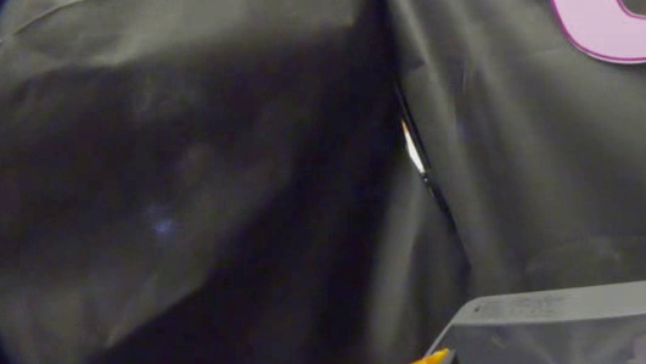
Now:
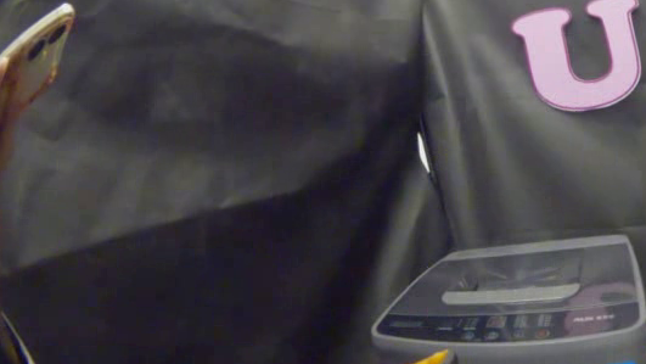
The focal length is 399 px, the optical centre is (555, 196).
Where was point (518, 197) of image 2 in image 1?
[556, 194]
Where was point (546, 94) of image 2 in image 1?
[585, 40]
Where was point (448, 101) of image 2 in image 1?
[432, 69]
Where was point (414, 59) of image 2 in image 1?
[371, 15]
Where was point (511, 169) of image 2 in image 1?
[542, 164]
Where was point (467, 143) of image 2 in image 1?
[469, 126]
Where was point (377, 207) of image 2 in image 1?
[352, 246]
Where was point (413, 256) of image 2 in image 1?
[417, 298]
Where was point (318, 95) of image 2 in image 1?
[216, 111]
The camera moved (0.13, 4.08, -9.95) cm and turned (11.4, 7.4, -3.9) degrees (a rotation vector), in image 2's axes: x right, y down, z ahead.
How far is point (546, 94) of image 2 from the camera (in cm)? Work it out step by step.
Match in image 1: (585, 40)
Lens distortion: too large to triangulate
Depth ≈ 27.7 cm
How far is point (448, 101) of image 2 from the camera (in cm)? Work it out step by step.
Match in image 1: (432, 69)
Lens distortion: too large to triangulate
Depth ≈ 28.0 cm
